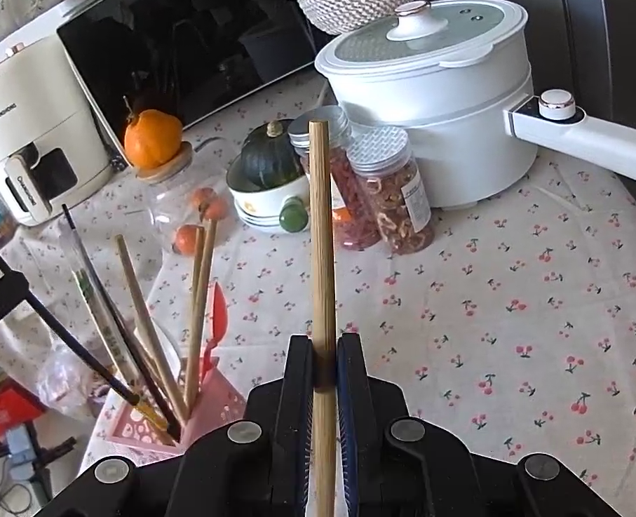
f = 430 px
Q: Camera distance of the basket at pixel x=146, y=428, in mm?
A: 290
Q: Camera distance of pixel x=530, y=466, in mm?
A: 65
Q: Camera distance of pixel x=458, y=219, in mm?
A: 436
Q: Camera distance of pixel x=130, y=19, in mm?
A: 492
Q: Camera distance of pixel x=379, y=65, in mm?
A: 348
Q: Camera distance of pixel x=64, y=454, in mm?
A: 740
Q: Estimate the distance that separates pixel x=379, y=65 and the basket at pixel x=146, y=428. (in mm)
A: 353
